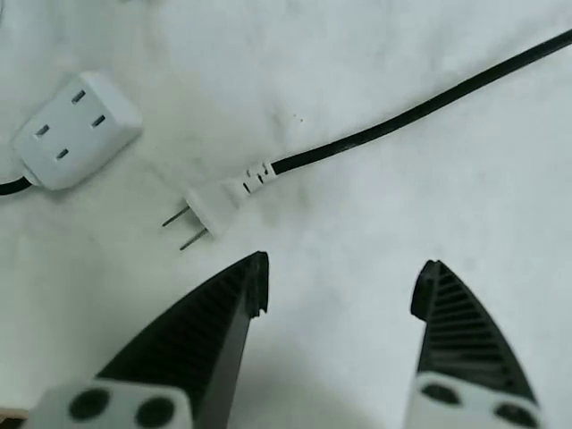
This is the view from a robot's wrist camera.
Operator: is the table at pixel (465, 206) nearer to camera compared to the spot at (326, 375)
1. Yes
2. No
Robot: 1
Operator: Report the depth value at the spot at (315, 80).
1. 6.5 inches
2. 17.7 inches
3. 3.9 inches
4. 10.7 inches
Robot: 1
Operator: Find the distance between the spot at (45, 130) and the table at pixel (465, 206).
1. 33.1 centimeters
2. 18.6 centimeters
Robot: 2
